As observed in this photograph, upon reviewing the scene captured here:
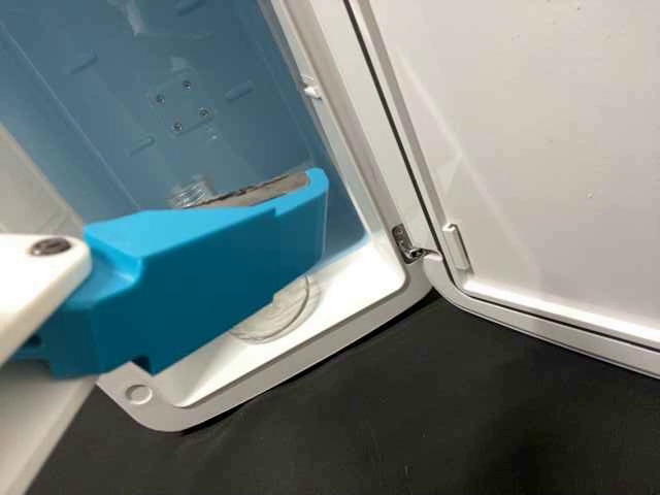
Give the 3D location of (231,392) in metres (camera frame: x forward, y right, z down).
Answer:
(0.373, -0.078, 0.119)

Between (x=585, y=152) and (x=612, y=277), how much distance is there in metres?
0.07

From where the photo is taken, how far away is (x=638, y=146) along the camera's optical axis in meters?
0.17

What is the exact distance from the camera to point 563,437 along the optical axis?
0.24 metres

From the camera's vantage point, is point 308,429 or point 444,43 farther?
point 308,429

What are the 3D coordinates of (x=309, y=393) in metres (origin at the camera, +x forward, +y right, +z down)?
(0.355, -0.012, 0.115)

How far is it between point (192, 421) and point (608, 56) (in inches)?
14.61

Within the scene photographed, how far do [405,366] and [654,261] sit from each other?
0.574 feet

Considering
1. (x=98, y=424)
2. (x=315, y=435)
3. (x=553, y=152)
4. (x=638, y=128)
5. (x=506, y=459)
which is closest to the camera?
(x=638, y=128)

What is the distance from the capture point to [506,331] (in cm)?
30.5

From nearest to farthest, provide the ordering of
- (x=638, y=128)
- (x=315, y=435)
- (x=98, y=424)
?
1. (x=638, y=128)
2. (x=315, y=435)
3. (x=98, y=424)

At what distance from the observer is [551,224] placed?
226 mm

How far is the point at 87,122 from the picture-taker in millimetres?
326

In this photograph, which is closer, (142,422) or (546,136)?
(546,136)

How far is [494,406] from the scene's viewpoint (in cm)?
27.0

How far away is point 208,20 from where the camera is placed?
1.045 ft

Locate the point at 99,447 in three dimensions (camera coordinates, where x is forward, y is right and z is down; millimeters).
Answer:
(445, -221, 195)

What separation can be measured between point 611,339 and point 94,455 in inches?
17.72

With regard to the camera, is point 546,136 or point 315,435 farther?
point 315,435

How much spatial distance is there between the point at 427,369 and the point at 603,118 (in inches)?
7.84

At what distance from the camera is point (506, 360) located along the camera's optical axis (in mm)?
289

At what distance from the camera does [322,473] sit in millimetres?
297

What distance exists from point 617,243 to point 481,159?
7.3cm
